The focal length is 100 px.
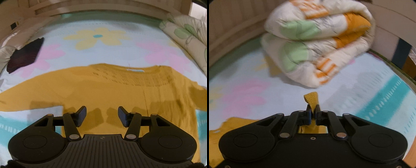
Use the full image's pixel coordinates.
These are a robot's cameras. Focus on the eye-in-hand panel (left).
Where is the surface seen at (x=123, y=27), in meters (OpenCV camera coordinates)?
(0.123, -0.364, 0.500)

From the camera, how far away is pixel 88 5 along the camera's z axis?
64.8 cm

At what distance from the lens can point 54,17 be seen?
644 mm

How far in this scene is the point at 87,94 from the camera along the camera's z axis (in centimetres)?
22.4

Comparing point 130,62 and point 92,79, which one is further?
point 130,62

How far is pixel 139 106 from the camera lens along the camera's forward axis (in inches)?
8.08

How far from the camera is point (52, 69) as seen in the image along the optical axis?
28.5 cm

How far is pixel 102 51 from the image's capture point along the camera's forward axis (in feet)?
1.117

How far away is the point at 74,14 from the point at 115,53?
2.329 ft

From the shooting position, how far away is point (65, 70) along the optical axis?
27.2 cm

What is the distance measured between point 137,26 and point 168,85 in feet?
1.637

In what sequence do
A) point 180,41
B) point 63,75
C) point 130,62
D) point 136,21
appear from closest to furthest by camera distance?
point 63,75 < point 130,62 < point 180,41 < point 136,21

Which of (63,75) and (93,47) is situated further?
(93,47)

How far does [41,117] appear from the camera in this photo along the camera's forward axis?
189 millimetres

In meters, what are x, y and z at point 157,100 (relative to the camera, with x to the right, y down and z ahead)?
(0.135, 0.034, 0.211)

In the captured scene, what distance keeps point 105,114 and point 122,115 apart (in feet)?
0.280

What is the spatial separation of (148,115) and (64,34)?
52.5cm
